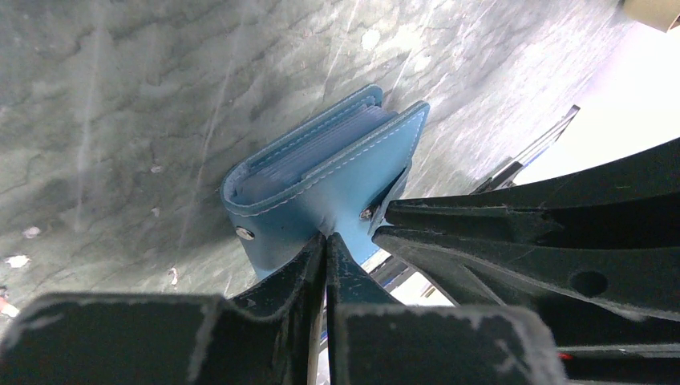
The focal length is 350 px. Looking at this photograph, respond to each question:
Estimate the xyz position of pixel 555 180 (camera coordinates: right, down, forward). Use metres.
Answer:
(0.082, -0.005, 0.131)

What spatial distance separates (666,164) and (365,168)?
9.6cm

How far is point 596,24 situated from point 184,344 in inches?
15.20

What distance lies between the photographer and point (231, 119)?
95mm

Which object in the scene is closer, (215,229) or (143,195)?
(143,195)

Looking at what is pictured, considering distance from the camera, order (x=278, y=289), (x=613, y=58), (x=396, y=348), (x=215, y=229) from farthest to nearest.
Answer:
(x=613, y=58) > (x=215, y=229) > (x=278, y=289) > (x=396, y=348)

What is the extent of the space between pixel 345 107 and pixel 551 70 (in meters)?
0.253

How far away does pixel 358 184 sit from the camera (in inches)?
5.09

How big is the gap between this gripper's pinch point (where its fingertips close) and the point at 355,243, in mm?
26

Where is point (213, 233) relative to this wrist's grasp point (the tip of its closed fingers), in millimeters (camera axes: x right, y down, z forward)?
(-38, -4, -27)

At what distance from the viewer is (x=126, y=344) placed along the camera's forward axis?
3.1 centimetres

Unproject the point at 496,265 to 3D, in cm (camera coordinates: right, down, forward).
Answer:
(5.7, 2.6, 12.3)

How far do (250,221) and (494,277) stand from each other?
9.7cm

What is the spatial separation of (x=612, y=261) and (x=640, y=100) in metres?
0.553

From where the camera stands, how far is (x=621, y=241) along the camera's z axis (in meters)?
0.124

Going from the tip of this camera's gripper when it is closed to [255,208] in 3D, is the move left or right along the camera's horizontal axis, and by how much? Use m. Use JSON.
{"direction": "left", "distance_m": 0.018}

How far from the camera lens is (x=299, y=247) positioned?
0.132 m

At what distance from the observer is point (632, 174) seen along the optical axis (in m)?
0.114

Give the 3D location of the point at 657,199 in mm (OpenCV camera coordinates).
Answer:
(99, 1, 106)

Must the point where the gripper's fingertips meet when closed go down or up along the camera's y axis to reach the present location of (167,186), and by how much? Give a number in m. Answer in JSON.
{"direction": "up", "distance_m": 0.020}

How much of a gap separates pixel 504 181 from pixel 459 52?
0.347m

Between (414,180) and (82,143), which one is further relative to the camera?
(414,180)

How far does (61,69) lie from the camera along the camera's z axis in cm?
6.2

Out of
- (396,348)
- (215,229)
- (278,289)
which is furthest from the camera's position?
(215,229)

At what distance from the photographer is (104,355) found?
31 mm

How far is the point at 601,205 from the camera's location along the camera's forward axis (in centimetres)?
11.6

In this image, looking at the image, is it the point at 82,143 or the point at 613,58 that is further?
the point at 613,58
